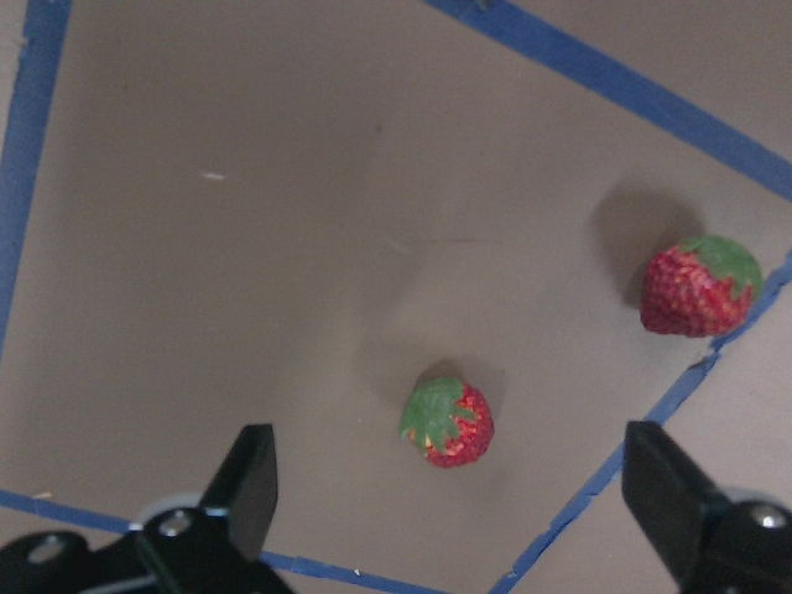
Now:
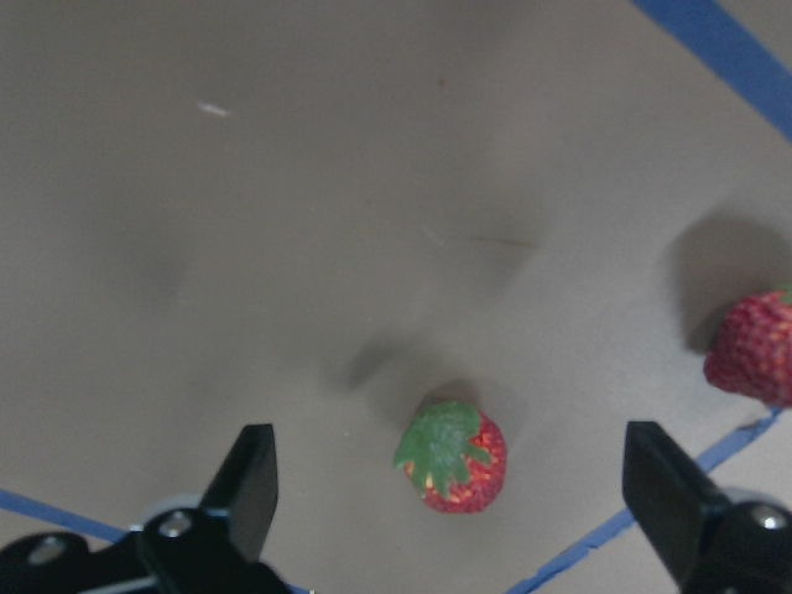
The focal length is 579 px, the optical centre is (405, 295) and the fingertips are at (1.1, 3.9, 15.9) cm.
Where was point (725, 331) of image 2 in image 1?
[645, 283]
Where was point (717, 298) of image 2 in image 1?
[636, 258]
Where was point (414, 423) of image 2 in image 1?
[411, 398]
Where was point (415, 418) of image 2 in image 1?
[411, 395]
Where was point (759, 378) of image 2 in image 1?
[673, 315]
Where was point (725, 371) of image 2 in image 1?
[652, 316]
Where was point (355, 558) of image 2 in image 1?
[373, 527]
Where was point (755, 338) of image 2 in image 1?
[664, 284]
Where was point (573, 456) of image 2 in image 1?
[555, 412]
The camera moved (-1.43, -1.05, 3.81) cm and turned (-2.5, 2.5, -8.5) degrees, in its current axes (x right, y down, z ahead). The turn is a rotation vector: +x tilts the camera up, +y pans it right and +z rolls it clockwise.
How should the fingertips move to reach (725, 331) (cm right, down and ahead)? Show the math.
Match in image 1: (645, 283)
Lens distortion: small
With the camera's turn undone = (645, 283) rotated by (2.5, -2.5, 8.5) degrees = (617, 291)
Parallax in x = 617 − 725 = -108 px
Pixels from centre = 617 − 405 = 212 px
Depth = (focal length × move right − pixels from centre × move ahead) ÷ parallax = (579 × (-1.43) − 212 × 3.81) ÷ (-108) = (-827.97 − 807.72) ÷ (-108) = -1635.69 ÷ (-108) = 15.1 cm
Right of the camera = (x − centre x) × depth ÷ focal length = (725 − 405) × 15.1 ÷ 579 = 8.3 cm
Down from the camera = (y − centre y) × depth ÷ focal length = (331 − 295) × 15.1 ÷ 579 = 0.9 cm
From the fingertips = (right, down, depth) − fingertips = (8.3, 0.9, 15.1) − (1.1, 3.9, 15.9) = (7.2, -3.0, -0.8) cm
Would the fingertips close on that exact spot? no
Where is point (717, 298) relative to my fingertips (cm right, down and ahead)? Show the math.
Match in image 1: (636, 258)
Lens distortion: small
With the camera's turn undone = (636, 258) rotated by (2.5, -2.5, 8.5) degrees = (613, 266)
Parallax in x = 613 − 717 = -104 px
Pixels from centre = 613 − 405 = 208 px
Depth = (focal length × move right − pixels from centre × move ahead) ÷ parallax = (579 × (-1.43) − 208 × 3.81) ÷ (-104) = (-827.97 − 792.48) ÷ (-104) = -1620.45 ÷ (-104) = 15.6 cm
Right of the camera = (x − centre x) × depth ÷ focal length = (717 − 405) × 15.6 ÷ 579 = 8.4 cm
Down from the camera = (y − centre y) × depth ÷ focal length = (298 − 295) × 15.6 ÷ 579 = 0.1 cm
From the fingertips = (right, down, depth) − fingertips = (8.4, 0.1, 15.6) − (1.1, 3.9, 15.9) = (7.3, -3.8, -0.3) cm
Would the fingertips close on that exact spot? no
